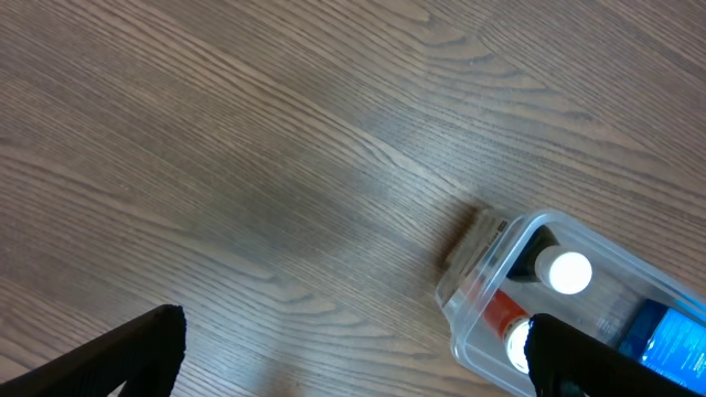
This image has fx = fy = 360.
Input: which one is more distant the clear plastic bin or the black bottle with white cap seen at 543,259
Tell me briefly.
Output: Farther: the clear plastic bin
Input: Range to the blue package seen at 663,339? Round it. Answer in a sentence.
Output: Its depth is about 34 cm.
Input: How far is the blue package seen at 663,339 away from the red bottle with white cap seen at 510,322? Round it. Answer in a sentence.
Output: It comes to 24 cm.
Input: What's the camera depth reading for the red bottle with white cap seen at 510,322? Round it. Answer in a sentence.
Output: Its depth is about 23 cm.
